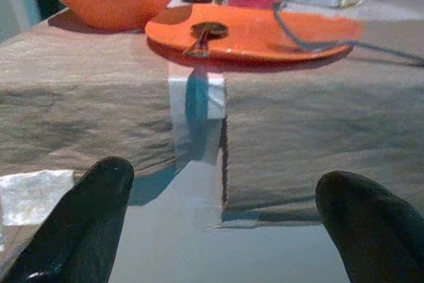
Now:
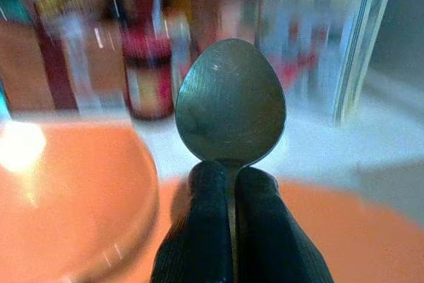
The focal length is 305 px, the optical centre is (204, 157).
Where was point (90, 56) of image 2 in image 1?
out of view
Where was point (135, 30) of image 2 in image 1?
out of view
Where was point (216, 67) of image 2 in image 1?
out of view
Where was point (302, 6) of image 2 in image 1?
out of view
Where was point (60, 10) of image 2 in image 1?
out of view
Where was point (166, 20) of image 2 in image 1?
out of view
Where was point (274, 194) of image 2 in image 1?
on the gripper
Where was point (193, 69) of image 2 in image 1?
out of view
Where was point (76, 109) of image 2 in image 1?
out of view
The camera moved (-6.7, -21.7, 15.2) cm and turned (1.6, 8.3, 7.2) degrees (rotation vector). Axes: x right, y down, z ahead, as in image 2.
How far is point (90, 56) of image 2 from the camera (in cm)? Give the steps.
Same point in image 1: out of view, so can't triangulate
Depth ~ 37.6 cm
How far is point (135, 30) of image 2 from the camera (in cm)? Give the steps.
Same point in image 1: out of view, so can't triangulate
Depth ~ 37.0 cm
